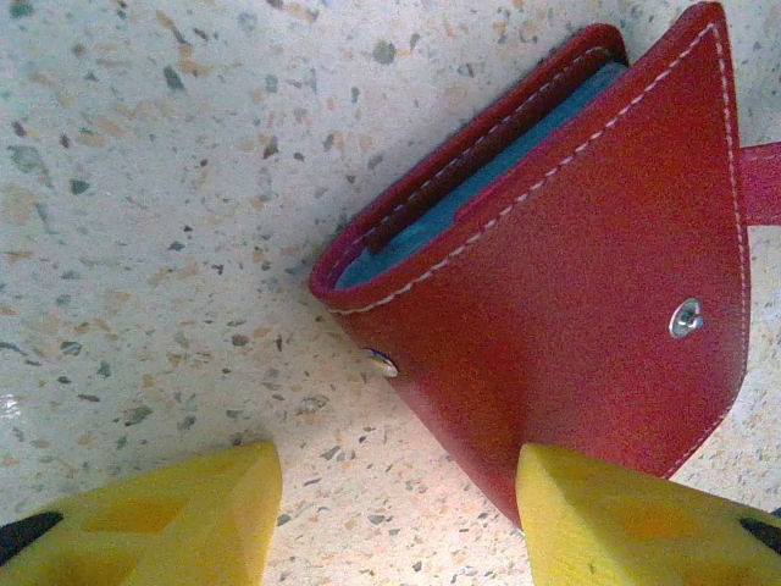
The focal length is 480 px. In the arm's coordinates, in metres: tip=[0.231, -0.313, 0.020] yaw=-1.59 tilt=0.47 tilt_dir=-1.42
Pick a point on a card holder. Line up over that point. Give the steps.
Card holder: pixel (574, 281)
Where the gripper would land: (377, 437)
Offset right in the picture: about 0.026 m
Offset up in the picture: about 0.039 m
Picture right, in the arm's axes = (cos(yaw), sin(yaw)) = (cos(-1.59), sin(-1.59)) = (-0.019, -1.000)
Picture up, in the arm's axes = (-sin(yaw), cos(yaw)) = (1.000, -0.019)
Move = offset right * picture right + offset up * picture up = 0.026 * (-0.019, -1.000) + 0.039 * (1.000, -0.019) = (0.039, -0.027) m
Goal = tip + move = (0.231, -0.313) + (0.039, -0.027) = (0.270, -0.340) m
Distance to move = sqrt(0.039^2 + (-0.027)^2) = 0.047 m
Lined up before the move (within 0.02 m)? 0.047 >= 0.02, so no
